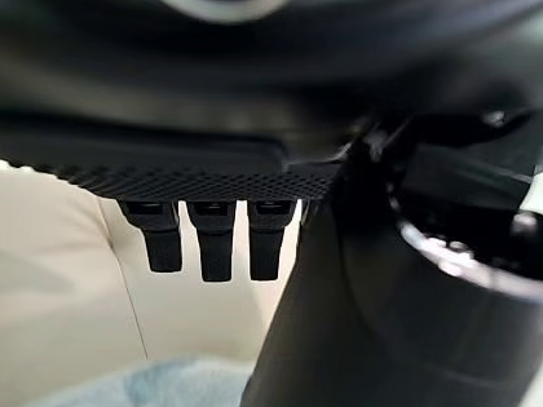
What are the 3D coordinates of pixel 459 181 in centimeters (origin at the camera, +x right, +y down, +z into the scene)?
(2.9, -0.3, 6.2)

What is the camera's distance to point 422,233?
6.3 centimetres

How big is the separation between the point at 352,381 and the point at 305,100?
0.144 ft

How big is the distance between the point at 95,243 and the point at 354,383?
1.126 ft

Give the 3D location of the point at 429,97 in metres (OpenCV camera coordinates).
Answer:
(0.020, -0.013, 0.053)

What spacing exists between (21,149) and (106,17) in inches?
1.06

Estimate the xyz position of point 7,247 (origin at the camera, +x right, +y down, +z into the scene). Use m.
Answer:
(-0.221, 0.037, 0.320)

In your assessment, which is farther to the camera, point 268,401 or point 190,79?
point 268,401

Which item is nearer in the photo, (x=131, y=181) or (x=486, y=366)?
(x=486, y=366)

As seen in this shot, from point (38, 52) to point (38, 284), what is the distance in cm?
32.3

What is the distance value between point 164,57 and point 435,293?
46 millimetres

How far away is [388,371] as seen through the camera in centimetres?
5.9

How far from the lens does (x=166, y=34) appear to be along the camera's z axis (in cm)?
4.6

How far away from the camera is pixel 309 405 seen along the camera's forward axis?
0.067 metres

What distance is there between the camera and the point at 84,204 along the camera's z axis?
36.9cm

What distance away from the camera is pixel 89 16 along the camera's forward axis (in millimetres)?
45

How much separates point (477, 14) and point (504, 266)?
1.41 inches

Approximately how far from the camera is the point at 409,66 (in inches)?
1.89

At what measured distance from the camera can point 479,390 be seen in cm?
5.7

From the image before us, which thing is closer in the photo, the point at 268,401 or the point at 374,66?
the point at 374,66

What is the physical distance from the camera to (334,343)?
6.3cm
